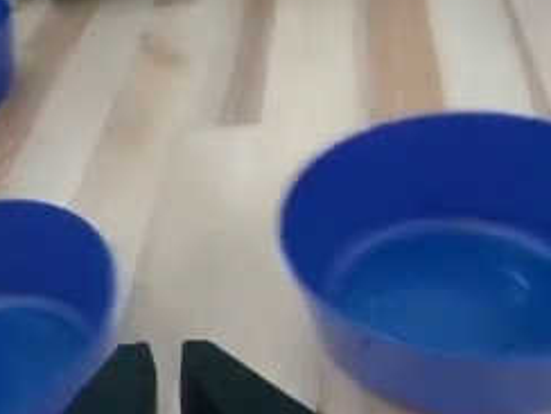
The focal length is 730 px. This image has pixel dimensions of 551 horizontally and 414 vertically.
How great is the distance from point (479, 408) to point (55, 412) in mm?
130

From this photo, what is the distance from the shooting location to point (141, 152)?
0.397 metres

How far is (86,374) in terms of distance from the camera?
229 millimetres

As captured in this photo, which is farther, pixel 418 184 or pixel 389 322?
pixel 418 184

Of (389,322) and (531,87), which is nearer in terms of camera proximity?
(389,322)

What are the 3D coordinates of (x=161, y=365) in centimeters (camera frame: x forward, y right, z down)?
(28.0, -4.4, 6.1)

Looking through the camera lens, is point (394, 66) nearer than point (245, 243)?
No

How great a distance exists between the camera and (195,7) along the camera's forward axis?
1.757 feet

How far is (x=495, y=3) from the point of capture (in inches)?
19.22

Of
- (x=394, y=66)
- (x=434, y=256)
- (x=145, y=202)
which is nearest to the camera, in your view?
(x=434, y=256)

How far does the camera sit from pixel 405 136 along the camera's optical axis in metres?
0.310

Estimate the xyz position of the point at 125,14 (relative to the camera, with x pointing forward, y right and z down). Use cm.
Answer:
(54.4, -11.2, -14.3)

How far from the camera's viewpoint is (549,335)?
279 millimetres

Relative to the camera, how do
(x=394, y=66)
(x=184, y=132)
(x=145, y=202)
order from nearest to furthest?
(x=145, y=202) < (x=184, y=132) < (x=394, y=66)

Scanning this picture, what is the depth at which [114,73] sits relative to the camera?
0.472m

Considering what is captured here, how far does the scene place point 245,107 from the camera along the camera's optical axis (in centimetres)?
42.2

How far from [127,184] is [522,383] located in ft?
0.715

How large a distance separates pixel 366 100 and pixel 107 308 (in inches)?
8.57

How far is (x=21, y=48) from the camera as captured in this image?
52.0 cm

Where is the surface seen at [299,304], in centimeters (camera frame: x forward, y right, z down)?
(30.2, 0.8, 3.9)

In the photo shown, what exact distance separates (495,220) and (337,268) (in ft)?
0.211

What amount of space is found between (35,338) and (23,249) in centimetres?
3.8
